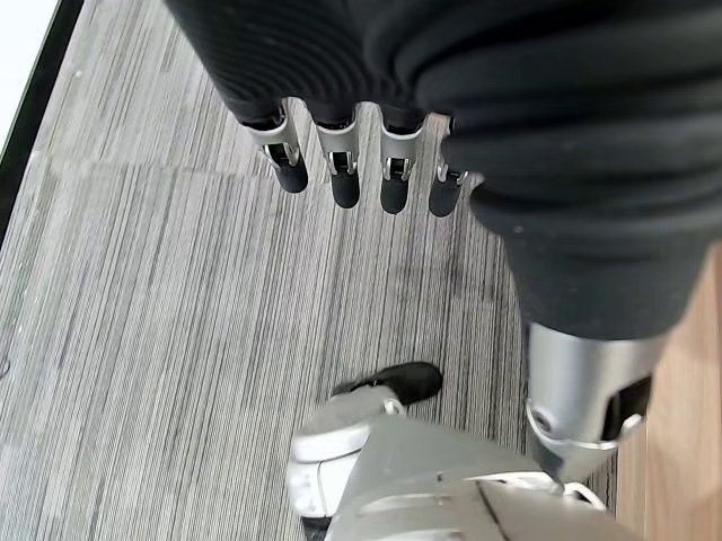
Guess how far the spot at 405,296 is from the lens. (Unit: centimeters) 62.4 cm
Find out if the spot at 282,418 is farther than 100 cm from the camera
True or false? false
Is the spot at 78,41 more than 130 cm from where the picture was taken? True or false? false
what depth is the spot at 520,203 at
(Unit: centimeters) 6.1 cm
